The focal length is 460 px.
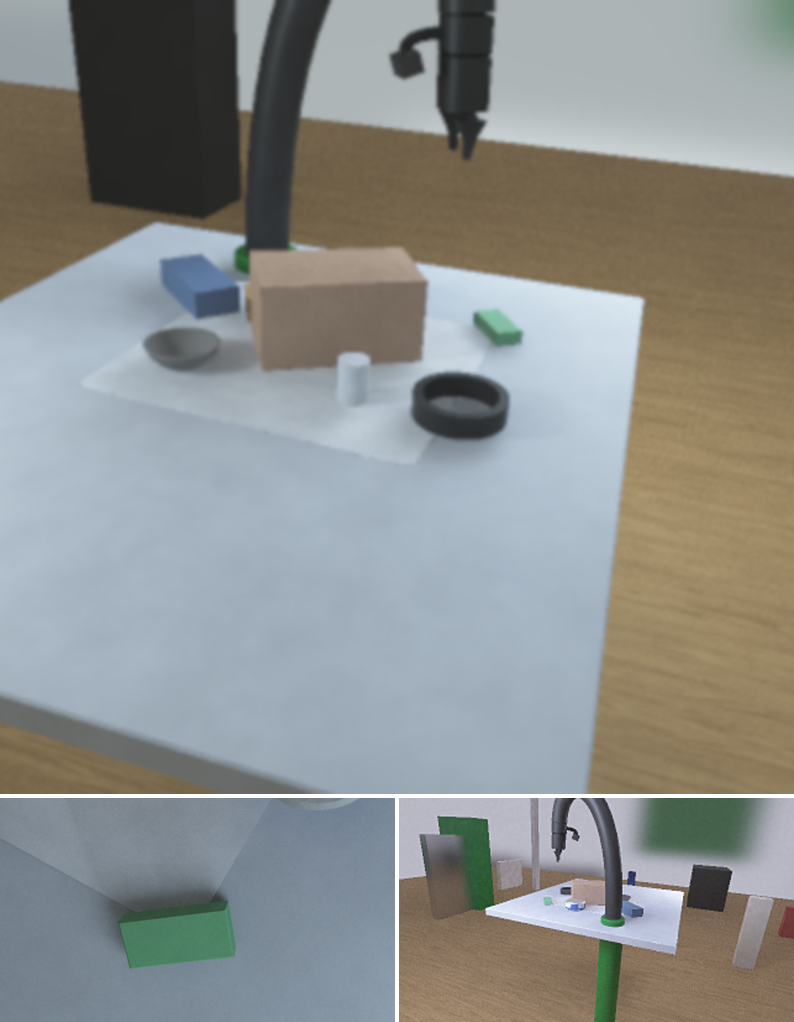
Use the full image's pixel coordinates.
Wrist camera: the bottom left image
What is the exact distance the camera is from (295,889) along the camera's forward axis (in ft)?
0.939

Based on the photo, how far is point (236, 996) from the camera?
318 millimetres

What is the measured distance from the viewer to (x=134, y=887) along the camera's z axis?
0.300 meters

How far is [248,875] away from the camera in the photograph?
0.288 meters

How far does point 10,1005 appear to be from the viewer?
34.6 cm

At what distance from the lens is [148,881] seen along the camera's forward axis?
0.297 meters

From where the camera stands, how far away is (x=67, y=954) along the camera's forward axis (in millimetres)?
325

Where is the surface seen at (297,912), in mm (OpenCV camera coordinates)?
(65, 1, 291)

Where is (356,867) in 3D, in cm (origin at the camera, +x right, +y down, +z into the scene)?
(9.9, -2.6, 27.6)

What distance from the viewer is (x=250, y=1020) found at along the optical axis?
1.058 ft

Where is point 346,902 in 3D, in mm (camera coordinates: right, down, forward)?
(95, -5, 284)

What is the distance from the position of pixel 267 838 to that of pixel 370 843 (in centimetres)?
6.3

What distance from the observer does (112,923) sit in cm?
31.2
